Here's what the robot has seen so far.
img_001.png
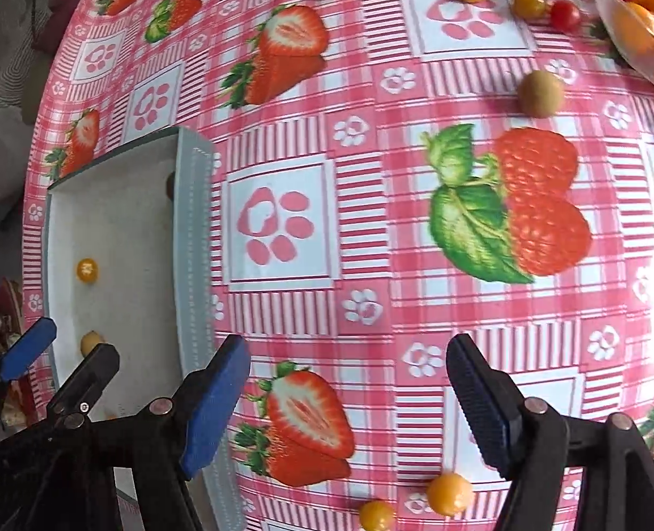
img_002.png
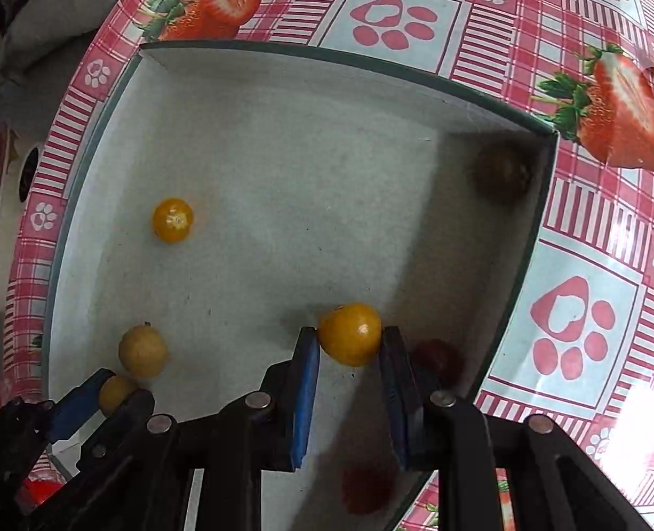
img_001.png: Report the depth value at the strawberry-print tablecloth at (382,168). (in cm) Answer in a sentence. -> It's 16.2 centimetres away.
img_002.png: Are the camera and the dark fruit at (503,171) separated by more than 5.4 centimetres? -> Yes
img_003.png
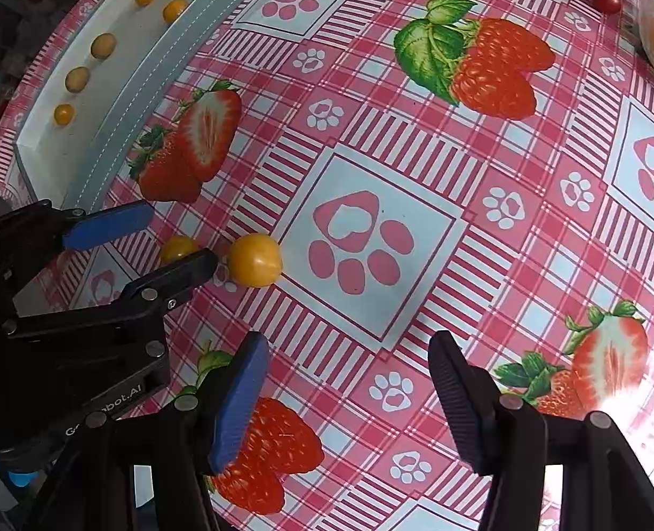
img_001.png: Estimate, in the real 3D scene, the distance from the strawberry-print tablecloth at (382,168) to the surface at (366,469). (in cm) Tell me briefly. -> Somewhere around 16.8 centimetres.
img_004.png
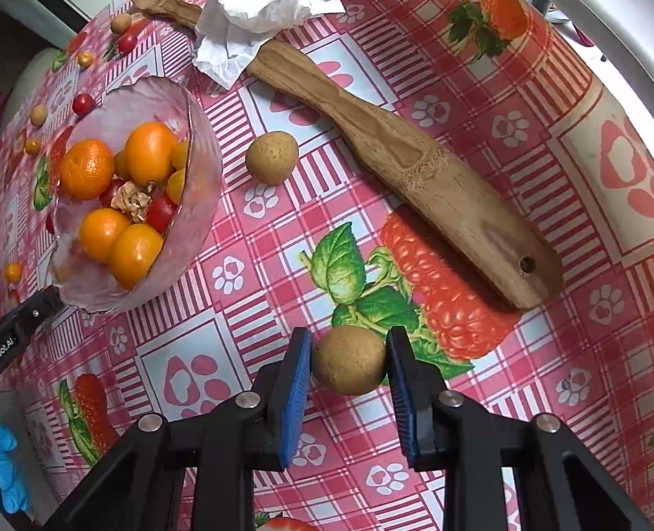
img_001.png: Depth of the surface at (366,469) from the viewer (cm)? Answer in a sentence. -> Its depth is about 16.3 centimetres.
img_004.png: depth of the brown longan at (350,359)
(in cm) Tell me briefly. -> Roughly 10.5 centimetres from the viewpoint.
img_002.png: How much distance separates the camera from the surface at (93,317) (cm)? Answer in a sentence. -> Its depth is about 17.2 centimetres.
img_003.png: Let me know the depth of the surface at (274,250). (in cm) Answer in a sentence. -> Its depth is about 14.3 centimetres.
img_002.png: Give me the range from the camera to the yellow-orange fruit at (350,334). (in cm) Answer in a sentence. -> It's about 11.0 centimetres away.
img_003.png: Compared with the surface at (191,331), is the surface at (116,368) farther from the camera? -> No
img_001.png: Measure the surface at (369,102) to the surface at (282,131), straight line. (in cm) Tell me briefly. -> Estimated: 5.3 centimetres.
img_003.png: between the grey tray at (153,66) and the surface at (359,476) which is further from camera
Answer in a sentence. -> The grey tray at (153,66) sits farther back.
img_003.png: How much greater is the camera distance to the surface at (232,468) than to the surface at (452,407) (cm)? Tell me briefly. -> Roughly 6.3 centimetres farther from the camera.
